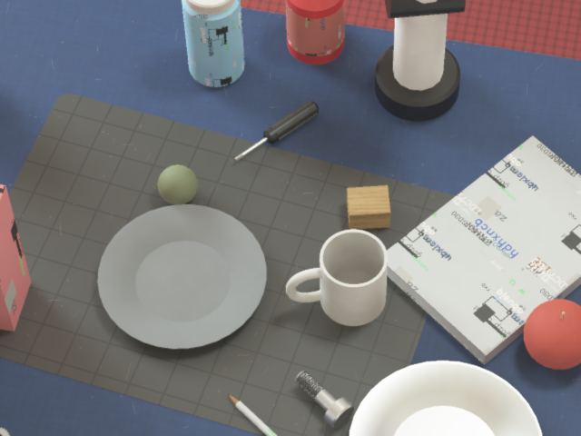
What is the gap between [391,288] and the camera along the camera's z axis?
1928 millimetres

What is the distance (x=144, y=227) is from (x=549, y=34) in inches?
54.52

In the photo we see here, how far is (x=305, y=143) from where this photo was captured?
6.669 feet

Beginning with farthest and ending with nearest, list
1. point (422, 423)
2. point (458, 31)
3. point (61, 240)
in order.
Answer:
point (458, 31)
point (61, 240)
point (422, 423)

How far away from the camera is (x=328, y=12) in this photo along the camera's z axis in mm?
2020

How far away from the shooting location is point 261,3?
3.217 meters

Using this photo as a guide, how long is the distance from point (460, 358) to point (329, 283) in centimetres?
15.7

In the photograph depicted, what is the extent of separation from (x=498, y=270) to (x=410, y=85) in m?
0.241

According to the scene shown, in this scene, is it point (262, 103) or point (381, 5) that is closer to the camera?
point (262, 103)

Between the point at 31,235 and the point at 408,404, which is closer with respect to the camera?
the point at 408,404

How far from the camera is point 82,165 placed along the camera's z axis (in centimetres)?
202.2

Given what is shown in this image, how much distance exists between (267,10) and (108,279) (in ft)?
4.459

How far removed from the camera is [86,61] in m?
2.102

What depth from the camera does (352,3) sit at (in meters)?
3.213

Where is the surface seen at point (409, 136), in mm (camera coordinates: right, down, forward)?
(131, -89, 2035)

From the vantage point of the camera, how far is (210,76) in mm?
2056

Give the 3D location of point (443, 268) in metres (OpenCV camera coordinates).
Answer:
(0.158, 0.052, 1.916)
